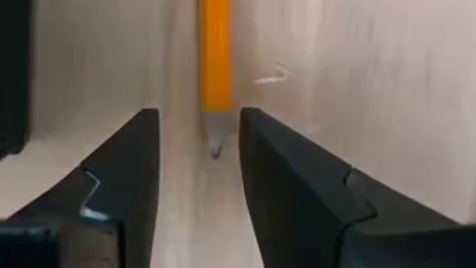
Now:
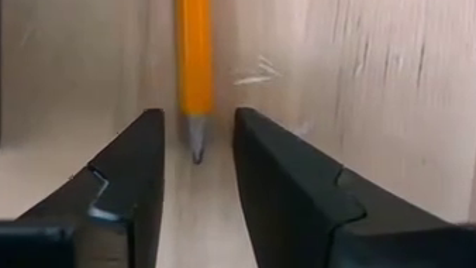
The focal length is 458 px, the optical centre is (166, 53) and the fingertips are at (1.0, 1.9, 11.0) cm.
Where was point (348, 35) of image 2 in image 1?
[360, 39]
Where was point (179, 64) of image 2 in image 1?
[201, 64]
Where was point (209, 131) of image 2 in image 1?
[225, 128]
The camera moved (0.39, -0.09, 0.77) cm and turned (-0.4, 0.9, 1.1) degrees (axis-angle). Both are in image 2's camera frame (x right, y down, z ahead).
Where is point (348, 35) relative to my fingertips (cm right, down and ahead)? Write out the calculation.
In image 1: (360, 39)
Lens distortion: small
Without the rotation = (360, 39) rotated by (0.4, -0.9, -1.1) degrees = (351, 32)
Shift in x = 351 - 348 = 3 px, too small to triangulate
Estimated depth ≈ 10.6 cm
Right of the camera = (x - centre x) * depth / focal length = (348 - 166) * 10.6 / 458 = 4.2 cm
Down from the camera = (y - centre y) * depth / focal length = (35 - 53) * 10.6 / 458 = -0.4 cm
Offset = (right, down, depth) - fingertips = (4.2, -0.4, 10.6) - (1.0, 1.9, 11.0) = (3.2, -2.3, -0.4) cm
Between the fingers? no
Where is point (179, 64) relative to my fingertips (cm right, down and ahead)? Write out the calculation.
In image 1: (201, 64)
Lens distortion: small
Without the rotation = (201, 64) rotated by (0.4, -0.9, -1.1) degrees = (194, 60)
Shift in x = 194 - 179 = 15 px
Pixels from centre = 194 - 166 = 28 px
Depth = (focal length * move right - pixels from centre * move ahead) / shift = (458 * 0.39 - 28 * 0.77) / 15 = (178.62 - 21.56) / 15 = 157.06 / 15 = 10.5 cm
Right of the camera = (x - centre x) * depth / focal length = (179 - 166) * 10.5 / 458 = 0.3 cm
Down from the camera = (y - centre y) * depth / focal length = (64 - 53) * 10.5 / 458 = 0.3 cm
Offset = (right, down, depth) - fingertips = (0.3, 0.3, 10.5) - (1.0, 1.9, 11.0) = (-0.7, -1.6, -0.5) cm
Between the fingers? maybe
